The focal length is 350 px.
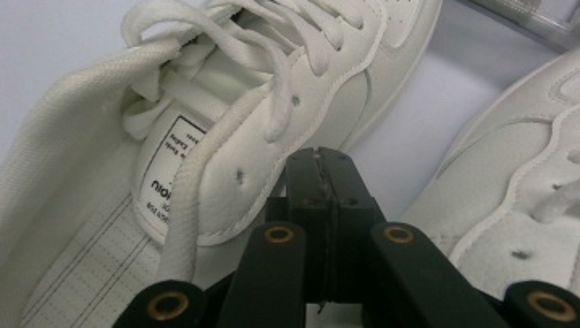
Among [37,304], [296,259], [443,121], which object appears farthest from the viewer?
[443,121]

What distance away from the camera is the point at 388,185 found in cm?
18.6

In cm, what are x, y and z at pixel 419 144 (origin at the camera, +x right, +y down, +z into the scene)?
(7.0, -1.1, 19.1)

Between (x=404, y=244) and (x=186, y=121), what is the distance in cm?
9.7

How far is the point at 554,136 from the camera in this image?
4.57 inches

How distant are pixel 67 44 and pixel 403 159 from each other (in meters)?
0.209

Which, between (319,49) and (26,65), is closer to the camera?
(319,49)

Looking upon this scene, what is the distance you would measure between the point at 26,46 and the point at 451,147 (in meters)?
0.255

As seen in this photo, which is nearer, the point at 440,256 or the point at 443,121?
the point at 440,256

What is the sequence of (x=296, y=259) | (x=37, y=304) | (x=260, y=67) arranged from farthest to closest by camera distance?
(x=37, y=304)
(x=260, y=67)
(x=296, y=259)

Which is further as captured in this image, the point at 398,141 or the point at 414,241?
the point at 398,141

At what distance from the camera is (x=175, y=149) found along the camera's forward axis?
13.5 cm

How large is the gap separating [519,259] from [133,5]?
9.28 inches

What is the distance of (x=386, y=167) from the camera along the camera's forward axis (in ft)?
0.618

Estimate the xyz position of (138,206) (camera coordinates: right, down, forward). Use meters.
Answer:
(-0.060, 0.016, 0.137)

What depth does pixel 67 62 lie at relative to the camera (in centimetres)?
20.5

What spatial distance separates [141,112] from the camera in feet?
0.458

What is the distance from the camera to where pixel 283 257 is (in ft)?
0.210

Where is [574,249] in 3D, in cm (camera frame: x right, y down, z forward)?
(6.3, 1.9, 7.9)

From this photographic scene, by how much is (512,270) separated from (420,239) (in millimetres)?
18

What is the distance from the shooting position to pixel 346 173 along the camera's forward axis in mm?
94

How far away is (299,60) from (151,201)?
7.7 cm

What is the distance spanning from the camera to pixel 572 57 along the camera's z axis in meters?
0.155
